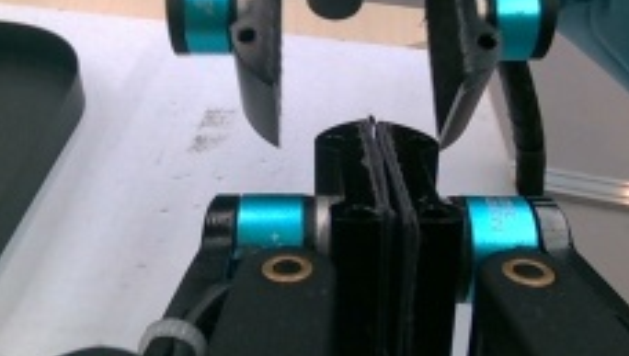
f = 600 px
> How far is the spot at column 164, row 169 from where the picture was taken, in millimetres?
I'd estimate 388 millimetres.
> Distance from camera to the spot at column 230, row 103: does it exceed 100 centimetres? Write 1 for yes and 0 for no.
0
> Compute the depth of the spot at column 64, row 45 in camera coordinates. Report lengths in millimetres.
433 millimetres, roughly.
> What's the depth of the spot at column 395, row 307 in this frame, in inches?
Roughly 3.4 inches from the viewpoint.
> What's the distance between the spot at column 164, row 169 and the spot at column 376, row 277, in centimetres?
~32.1 centimetres
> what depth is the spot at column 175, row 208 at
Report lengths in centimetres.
About 36.5 centimetres.
